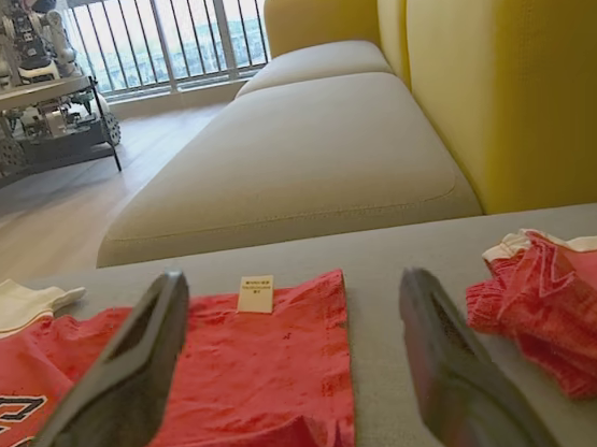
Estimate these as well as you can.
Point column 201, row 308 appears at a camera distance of forty-two centimetres.
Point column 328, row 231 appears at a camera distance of seventy-five centimetres.
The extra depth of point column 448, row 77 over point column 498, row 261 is fifty-five centimetres.
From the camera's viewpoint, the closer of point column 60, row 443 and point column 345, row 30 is point column 60, row 443.
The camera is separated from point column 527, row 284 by thirty centimetres.
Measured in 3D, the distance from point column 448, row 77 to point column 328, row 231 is thirty-seven centimetres.
